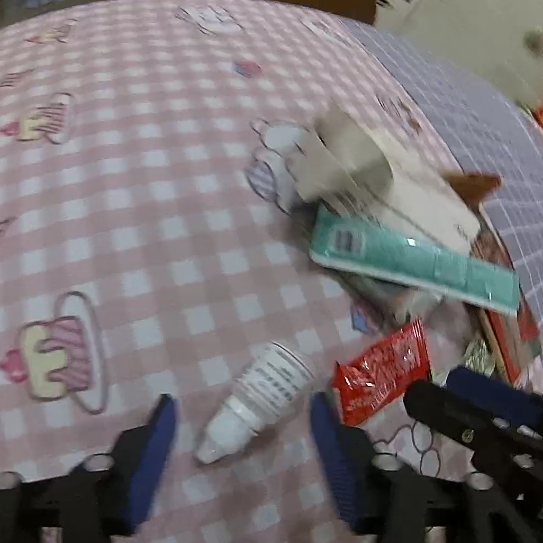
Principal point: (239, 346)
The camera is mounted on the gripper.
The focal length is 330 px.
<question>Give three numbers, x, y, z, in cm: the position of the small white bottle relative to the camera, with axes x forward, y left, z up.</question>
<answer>[13.3, -0.7, -3.3]</answer>
